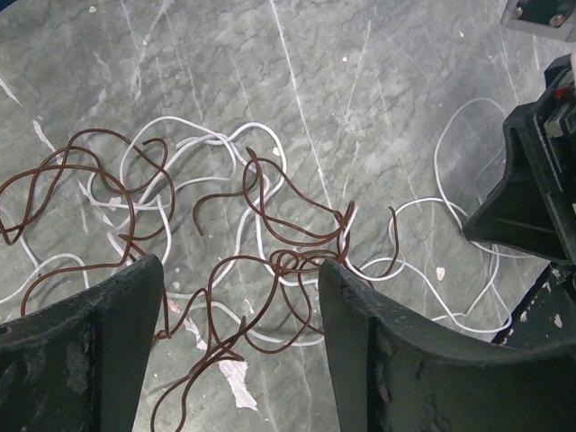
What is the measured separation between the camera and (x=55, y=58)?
0.708ft

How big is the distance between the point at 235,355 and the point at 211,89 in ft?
0.561

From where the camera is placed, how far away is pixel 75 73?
21.9 centimetres

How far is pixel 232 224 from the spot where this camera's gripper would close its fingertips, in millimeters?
101

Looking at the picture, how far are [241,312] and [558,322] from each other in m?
0.294

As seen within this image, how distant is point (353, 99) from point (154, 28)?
0.151 metres

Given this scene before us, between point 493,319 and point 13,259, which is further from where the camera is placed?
point 493,319

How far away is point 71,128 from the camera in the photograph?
0.703ft

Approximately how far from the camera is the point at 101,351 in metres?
0.086

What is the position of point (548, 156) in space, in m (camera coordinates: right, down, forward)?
(0.142, -0.033, 0.223)

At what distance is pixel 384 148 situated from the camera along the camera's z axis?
307 mm

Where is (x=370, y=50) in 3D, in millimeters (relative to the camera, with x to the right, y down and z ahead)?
(65, -131, 315)

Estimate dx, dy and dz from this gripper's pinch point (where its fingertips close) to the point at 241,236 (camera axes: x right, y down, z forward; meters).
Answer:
(-0.011, -0.005, 0.100)

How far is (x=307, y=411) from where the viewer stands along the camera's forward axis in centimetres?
25.0

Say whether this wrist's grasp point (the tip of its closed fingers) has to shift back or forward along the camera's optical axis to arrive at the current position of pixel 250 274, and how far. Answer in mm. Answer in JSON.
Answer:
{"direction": "forward", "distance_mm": 99}

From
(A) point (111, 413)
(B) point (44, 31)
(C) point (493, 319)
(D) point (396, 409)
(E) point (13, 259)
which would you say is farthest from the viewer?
(C) point (493, 319)

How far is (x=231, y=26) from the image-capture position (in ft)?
0.876

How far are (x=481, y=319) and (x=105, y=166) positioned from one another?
0.303m

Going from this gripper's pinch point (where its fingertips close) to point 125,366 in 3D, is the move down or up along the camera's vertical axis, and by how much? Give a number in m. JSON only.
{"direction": "down", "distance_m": 0.023}

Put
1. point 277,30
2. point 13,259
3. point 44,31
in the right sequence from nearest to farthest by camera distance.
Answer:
point 13,259 → point 44,31 → point 277,30

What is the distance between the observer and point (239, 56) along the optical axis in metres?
0.266

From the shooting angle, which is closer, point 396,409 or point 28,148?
point 396,409

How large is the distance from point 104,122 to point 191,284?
11.0 cm

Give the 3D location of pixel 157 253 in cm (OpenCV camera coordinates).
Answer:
(-7.7, 2.2, 22.5)

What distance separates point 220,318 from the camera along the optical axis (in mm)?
235

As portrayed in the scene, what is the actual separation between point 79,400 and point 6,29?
8.98 inches
